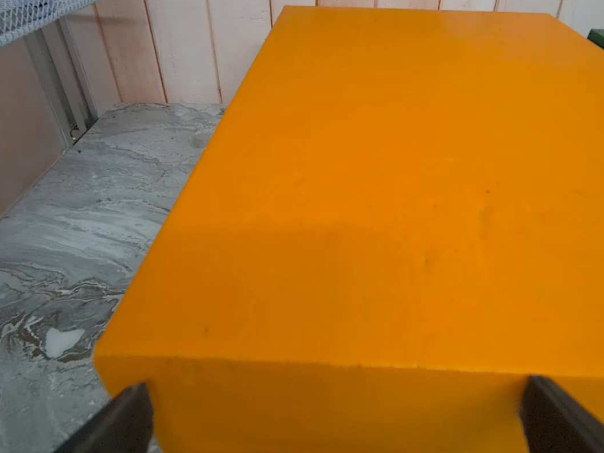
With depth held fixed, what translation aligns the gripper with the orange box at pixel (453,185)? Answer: Right: 4.2 centimetres, up: 2.2 centimetres
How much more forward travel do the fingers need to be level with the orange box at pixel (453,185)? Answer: 6.4 centimetres
